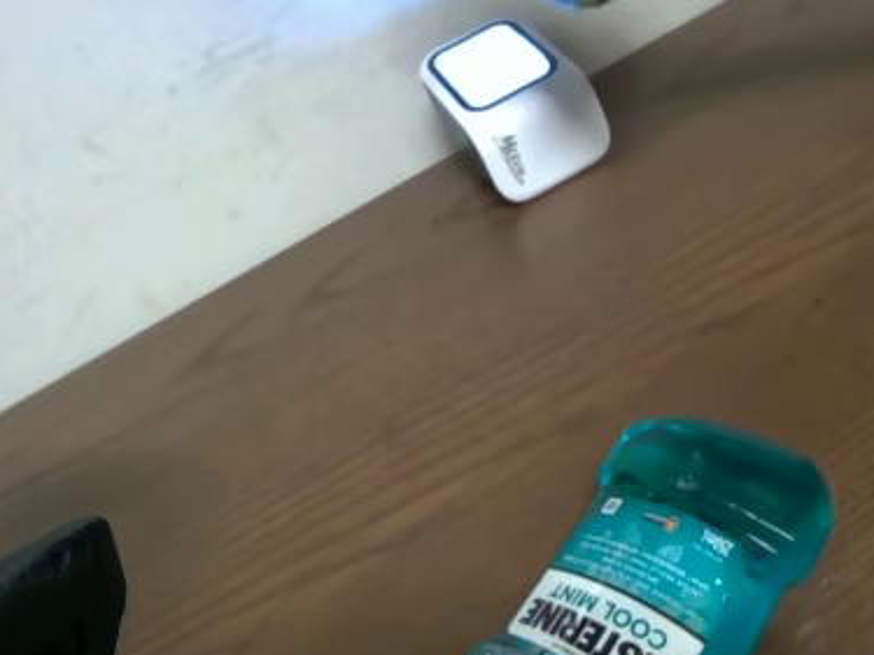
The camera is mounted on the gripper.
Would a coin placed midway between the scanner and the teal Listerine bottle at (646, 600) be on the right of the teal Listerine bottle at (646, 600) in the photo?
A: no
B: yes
A

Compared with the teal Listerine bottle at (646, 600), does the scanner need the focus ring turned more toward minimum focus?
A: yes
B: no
B

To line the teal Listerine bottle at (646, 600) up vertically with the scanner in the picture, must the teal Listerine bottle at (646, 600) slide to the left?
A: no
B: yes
B

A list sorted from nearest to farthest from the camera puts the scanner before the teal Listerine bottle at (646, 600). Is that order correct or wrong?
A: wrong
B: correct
A

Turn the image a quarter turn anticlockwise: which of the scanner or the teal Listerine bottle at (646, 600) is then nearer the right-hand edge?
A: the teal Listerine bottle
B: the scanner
A

